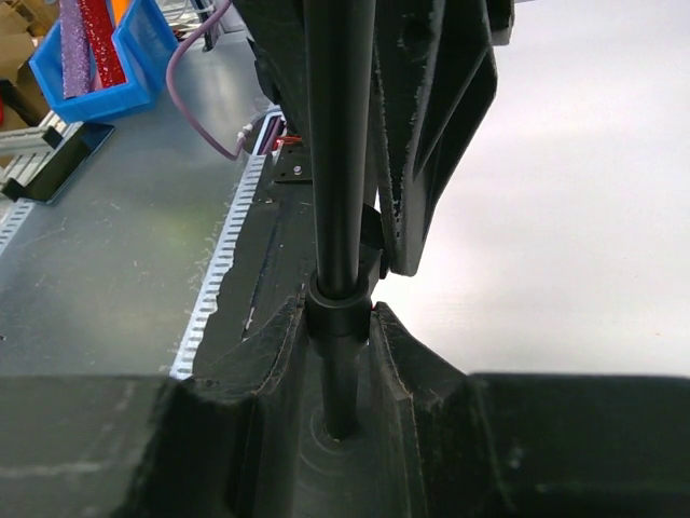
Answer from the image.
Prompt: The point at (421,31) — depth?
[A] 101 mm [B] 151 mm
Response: [A] 101 mm

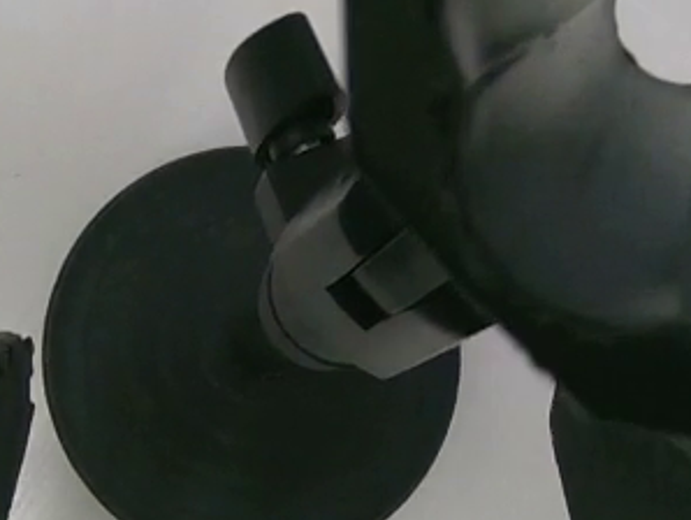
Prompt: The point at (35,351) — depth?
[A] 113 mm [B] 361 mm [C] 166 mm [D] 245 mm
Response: [D] 245 mm

